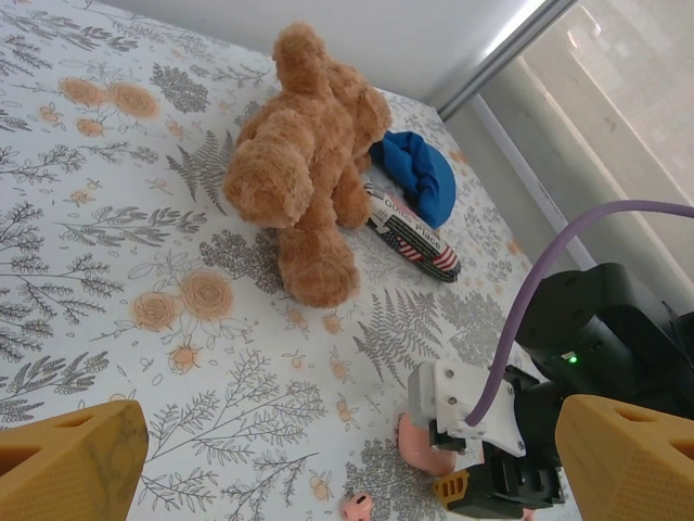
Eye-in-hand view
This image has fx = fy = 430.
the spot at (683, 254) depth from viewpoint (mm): 706
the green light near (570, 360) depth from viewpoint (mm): 232
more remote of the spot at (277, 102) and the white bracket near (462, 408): spot at (277, 102)
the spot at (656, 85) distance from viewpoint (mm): 704
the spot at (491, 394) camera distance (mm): 264
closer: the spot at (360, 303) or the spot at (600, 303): spot at (600, 303)
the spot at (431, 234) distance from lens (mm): 512
